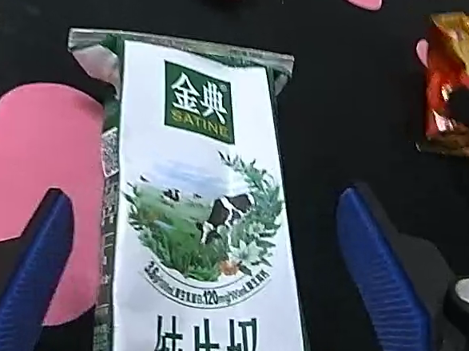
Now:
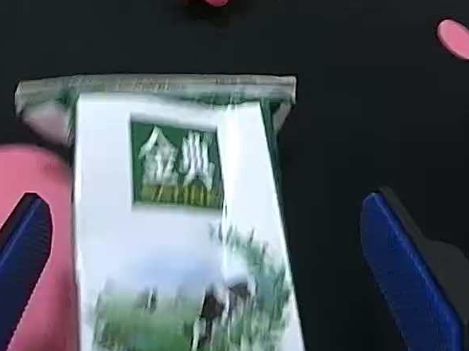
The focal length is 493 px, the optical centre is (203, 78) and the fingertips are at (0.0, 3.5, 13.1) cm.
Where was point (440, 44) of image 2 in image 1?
[416, 58]
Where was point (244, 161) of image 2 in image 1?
[251, 108]
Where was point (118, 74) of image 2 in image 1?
[152, 34]
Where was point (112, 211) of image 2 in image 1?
[147, 125]
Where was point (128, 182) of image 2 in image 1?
[162, 106]
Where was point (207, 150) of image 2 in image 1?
[222, 96]
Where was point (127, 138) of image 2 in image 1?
[162, 74]
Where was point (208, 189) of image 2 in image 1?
[221, 123]
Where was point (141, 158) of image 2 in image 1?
[172, 91]
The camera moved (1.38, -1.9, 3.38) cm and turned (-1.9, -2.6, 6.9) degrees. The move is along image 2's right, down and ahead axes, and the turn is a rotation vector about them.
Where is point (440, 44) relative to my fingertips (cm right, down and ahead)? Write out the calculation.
Match in image 1: (416, 58)
Lens distortion: significant, but it mostly cancels in the depth
Corrected for the turn = (416, 58) rotated by (1.9, 2.6, -6.9) degrees = (439, 14)
Disparity in y = 14 - 44 = -30 px
Pixels from centre = 14 - 78 = -64 px
Depth = (focal length × move down - pixels from centre × move ahead) / disparity = (493 × (-1.9) - (-64) × 3.38) / (-30) = (-936.7 - (-216.32)) / (-30) = -720.38 / (-30) = 24.0 cm
Right of the camera ≈ 12.6 cm
Down from the camera ≈ -1.8 cm
Offset = (right, down, depth) - fingertips = (12.6, -1.8, 24.0) - (0.0, 3.5, 13.1) = (12.6, -5.3, 10.9) cm
Between the fingers? no
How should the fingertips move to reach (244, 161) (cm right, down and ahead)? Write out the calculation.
Match in image 1: (251, 108)
Lens distortion: small
Corrected for the turn = (251, 108) rotated by (1.9, 2.6, -6.9) degrees = (276, 84)
Disparity in y = 84 - 161 = -77 px
Pixels from centre = 84 - 78 = 6 px
Depth = (focal length × move down - pixels from centre × move ahead) / disparity = (493 × (-1.9) - 6 × 3.38) / (-77) = (-936.7 - 20.28) / (-77) = -956.98 / (-77) = 12.4 cm
Right of the camera = (x - centre x) × depth / focal length = (244 - 203) × 12.4 / 493 = 1.0 cm
Down from the camera = (y - centre y) × depth / focal length = (161 - 78) × 12.4 / 493 = 2.1 cm
Offset = (right, down, depth) - fingertips = (1.0, 2.1, 12.4) - (0.0, 3.5, 13.1) = (1.0, -1.4, -0.7) cm
Between the fingers? maybe
